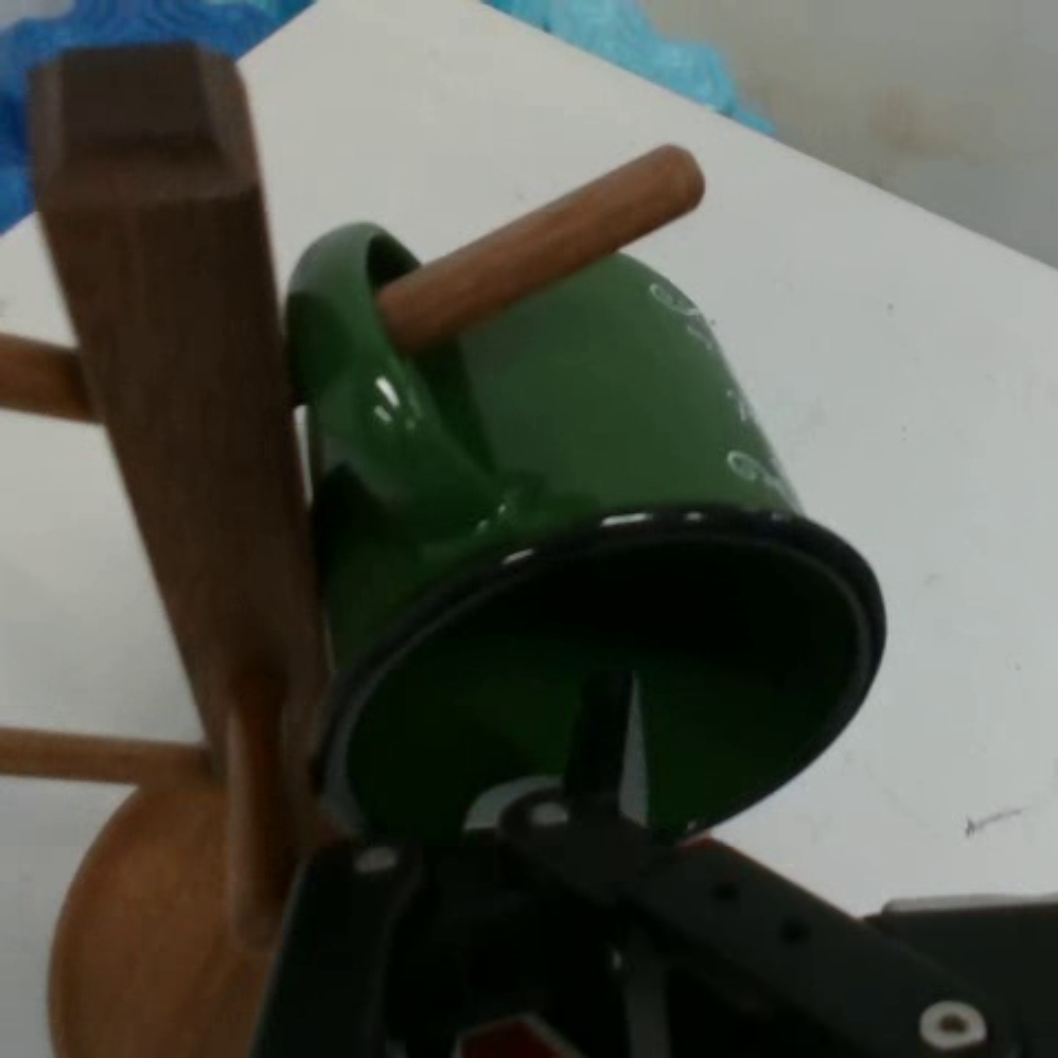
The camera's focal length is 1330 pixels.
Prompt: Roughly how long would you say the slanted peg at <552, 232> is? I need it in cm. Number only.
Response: 4.5

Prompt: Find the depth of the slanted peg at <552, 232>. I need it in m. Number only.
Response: 0.169

